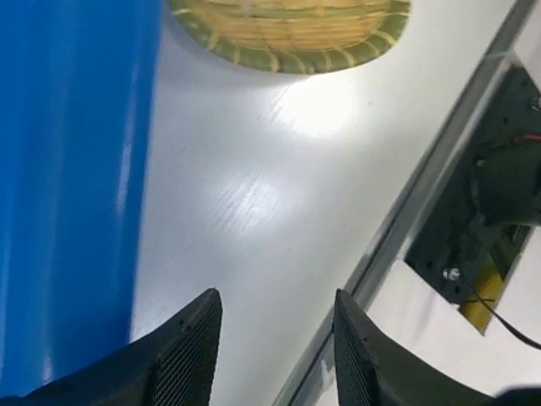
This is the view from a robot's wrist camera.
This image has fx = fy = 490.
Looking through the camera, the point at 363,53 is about 299 millimeters away.
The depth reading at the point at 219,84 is 292 millimeters.
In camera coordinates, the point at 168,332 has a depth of 105 millimeters.
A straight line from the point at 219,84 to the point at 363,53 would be 88 millimeters long.
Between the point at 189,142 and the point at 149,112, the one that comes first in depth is the point at 149,112.
